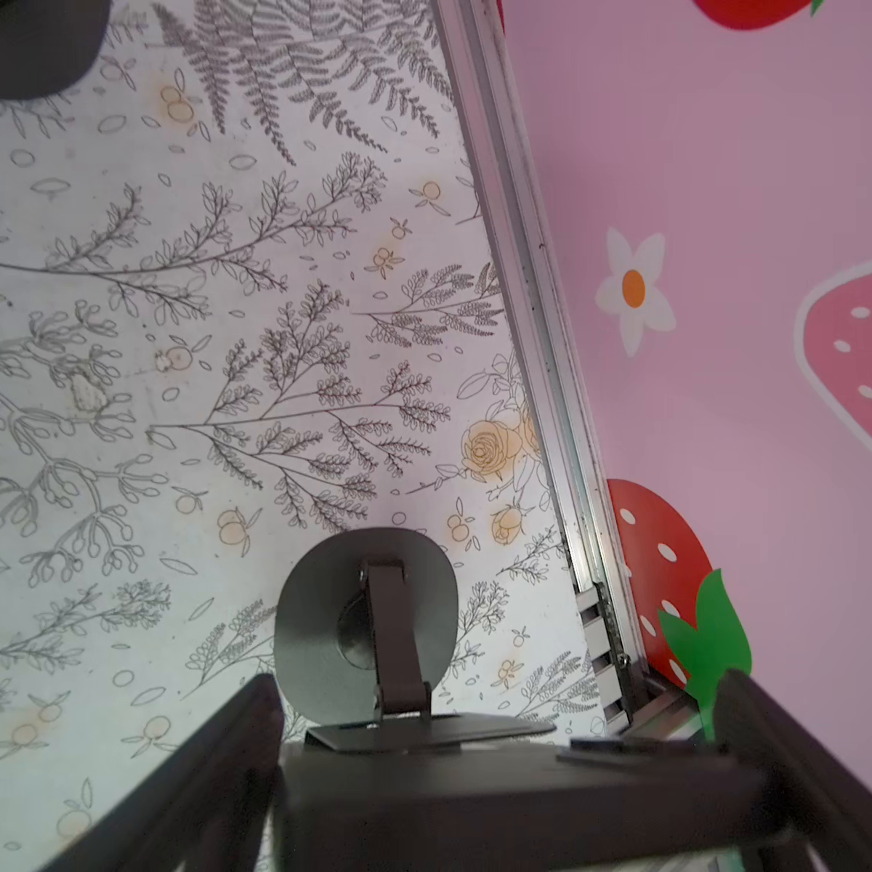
Operator: tool tip to the dark slab located at (503, 800), distance please
[cm] Return JSON.
Robot: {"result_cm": 4.0}
